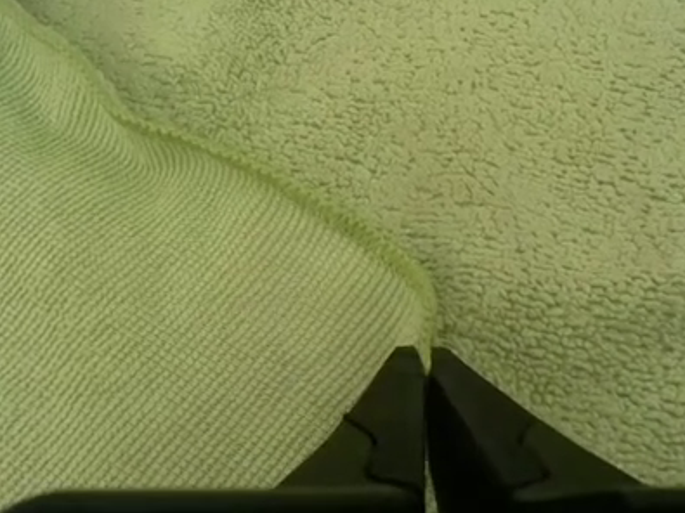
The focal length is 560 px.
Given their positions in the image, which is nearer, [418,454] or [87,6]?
[418,454]

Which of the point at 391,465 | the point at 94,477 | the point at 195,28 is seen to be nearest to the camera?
the point at 391,465

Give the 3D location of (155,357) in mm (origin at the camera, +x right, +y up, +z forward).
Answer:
(-41, -22, 125)

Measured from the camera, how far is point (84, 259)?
0.13 meters

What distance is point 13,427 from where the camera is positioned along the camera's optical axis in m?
0.12

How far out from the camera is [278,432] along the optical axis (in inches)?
4.55

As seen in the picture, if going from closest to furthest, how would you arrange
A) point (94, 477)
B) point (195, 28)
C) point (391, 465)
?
1. point (391, 465)
2. point (94, 477)
3. point (195, 28)

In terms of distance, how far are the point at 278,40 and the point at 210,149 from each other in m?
0.04

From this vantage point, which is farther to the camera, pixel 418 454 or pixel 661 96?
pixel 661 96

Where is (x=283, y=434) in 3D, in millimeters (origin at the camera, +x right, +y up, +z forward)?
(-12, -37, 115)

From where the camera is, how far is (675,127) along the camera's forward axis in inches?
4.95

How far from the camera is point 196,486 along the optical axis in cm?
11.3

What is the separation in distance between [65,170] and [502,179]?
0.11 meters

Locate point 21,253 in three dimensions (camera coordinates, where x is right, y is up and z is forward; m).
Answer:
(-0.075, 0.000, 0.135)

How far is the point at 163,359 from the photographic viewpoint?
12.4 cm

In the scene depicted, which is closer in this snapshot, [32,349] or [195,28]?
[32,349]

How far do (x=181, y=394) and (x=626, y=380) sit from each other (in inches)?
3.69

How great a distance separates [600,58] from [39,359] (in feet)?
0.48

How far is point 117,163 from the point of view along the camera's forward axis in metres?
0.14

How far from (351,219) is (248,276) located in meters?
0.03

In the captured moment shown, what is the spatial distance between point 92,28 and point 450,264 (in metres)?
0.12

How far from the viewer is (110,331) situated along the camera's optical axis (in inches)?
5.03

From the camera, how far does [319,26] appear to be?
14.8cm
